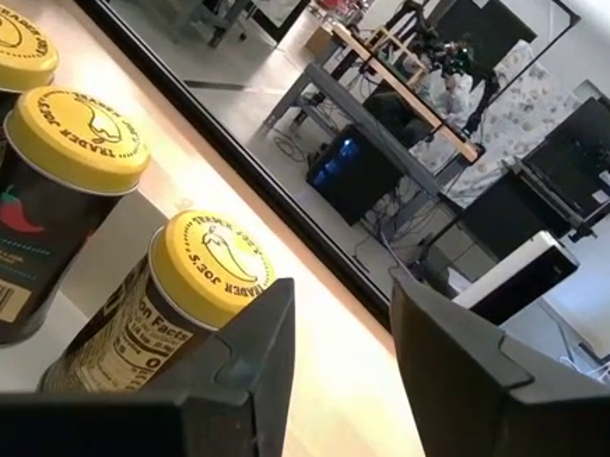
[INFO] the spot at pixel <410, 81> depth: 120.4 in
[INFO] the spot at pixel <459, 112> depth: 118.2 in
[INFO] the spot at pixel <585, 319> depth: 148.9 in
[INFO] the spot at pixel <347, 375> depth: 14.2 in
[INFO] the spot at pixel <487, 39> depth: 126.4 in
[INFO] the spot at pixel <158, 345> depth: 6.3 in
